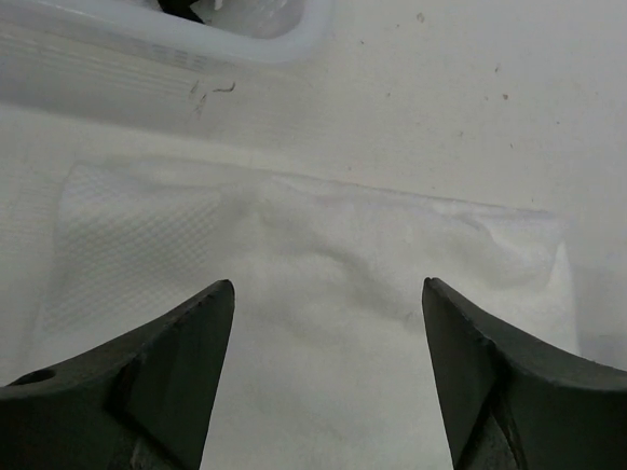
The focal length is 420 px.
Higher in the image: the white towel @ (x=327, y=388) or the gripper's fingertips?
the gripper's fingertips

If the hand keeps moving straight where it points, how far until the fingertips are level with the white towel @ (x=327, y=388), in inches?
0.7

